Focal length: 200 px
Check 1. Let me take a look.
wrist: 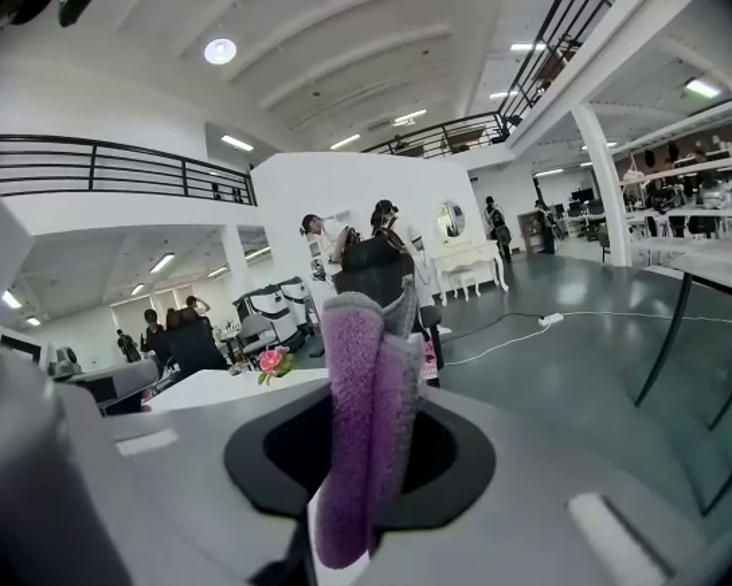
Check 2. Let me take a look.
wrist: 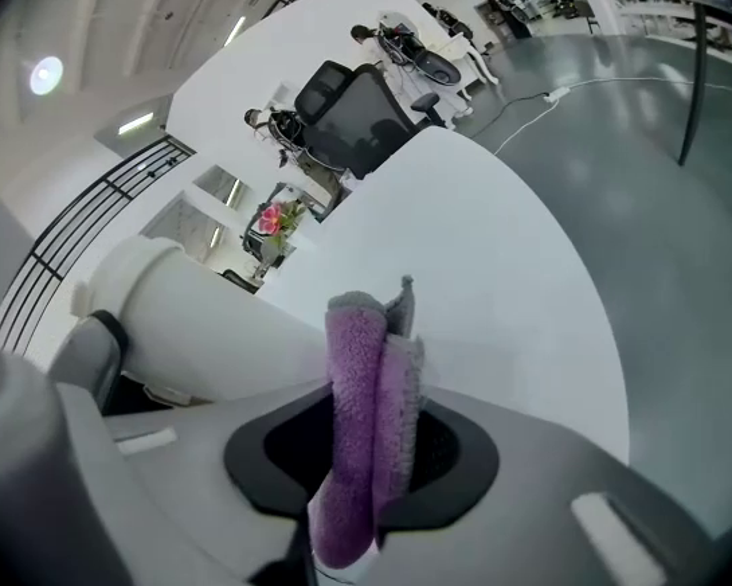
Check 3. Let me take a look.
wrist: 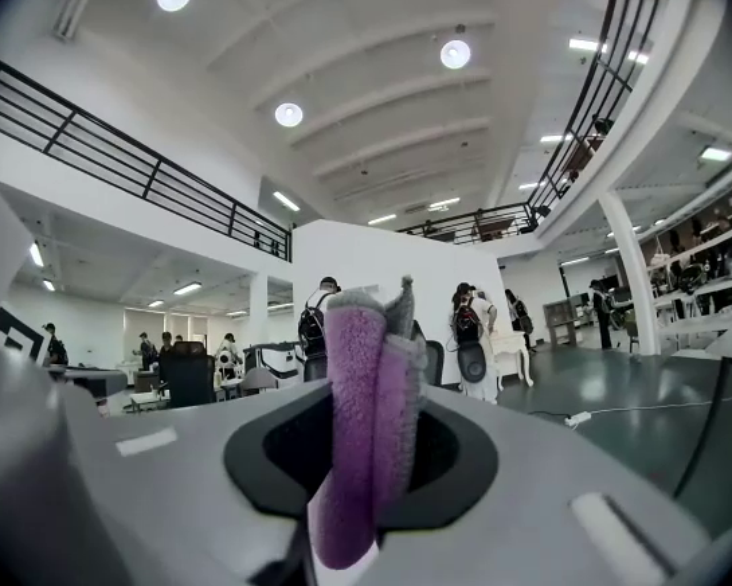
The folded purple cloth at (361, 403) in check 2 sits 8 centimeters from the camera.
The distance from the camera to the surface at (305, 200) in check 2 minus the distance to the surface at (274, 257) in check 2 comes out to 48 centimeters.
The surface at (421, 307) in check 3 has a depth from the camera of 321 centimeters.
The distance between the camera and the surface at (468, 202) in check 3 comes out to 706 centimeters.
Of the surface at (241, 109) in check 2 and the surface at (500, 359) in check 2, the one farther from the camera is the surface at (241, 109) in check 2.
